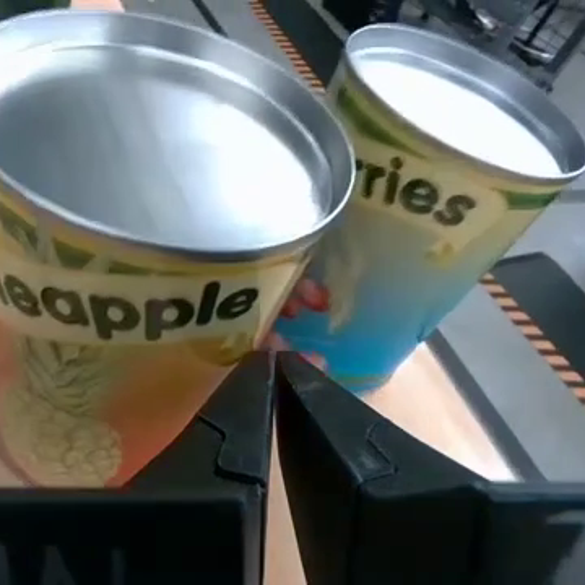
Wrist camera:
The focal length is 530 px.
vertical aim offset for the can @ <470, 148>, gripper frame (inches) ... up: 1.7
gripper lateral delta to the can @ <470, 148> (inches) ... right: 1.8
fingertip approach offset of the can @ <470, 148> (inches) ... 1.2
